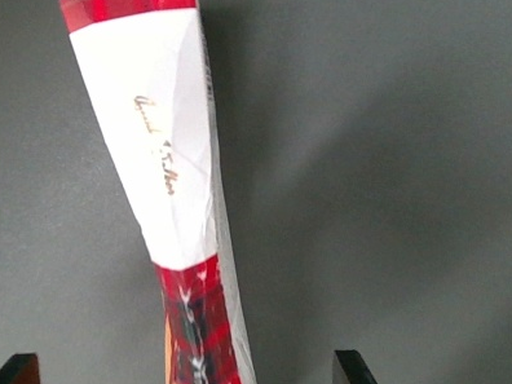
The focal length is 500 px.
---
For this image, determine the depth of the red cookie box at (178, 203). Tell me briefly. Around 14.4 centimeters.
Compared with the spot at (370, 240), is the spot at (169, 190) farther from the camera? no
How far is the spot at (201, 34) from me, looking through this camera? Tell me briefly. 14.8 centimeters.
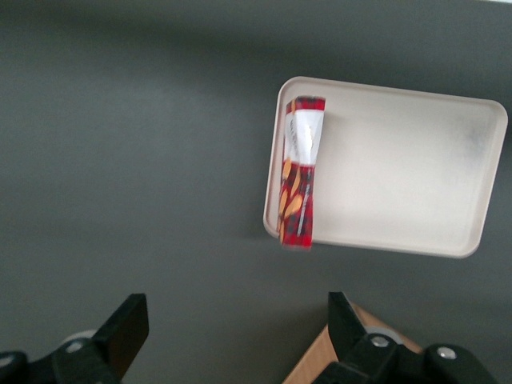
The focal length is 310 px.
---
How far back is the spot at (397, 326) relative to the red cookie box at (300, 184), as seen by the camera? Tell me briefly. That's about 13.3 centimeters.
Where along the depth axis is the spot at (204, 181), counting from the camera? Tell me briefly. 53.1 centimeters or so.
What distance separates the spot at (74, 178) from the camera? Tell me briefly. Roughly 53.2 centimeters.
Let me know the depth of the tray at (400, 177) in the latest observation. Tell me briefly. It's about 52.6 centimeters away.
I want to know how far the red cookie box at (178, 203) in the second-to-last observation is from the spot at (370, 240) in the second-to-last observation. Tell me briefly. About 14.3 centimeters.
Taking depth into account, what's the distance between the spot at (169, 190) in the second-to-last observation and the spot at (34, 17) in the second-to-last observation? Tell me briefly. Around 15.0 centimeters.
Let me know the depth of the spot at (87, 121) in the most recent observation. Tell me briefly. Its depth is about 51.7 centimeters.
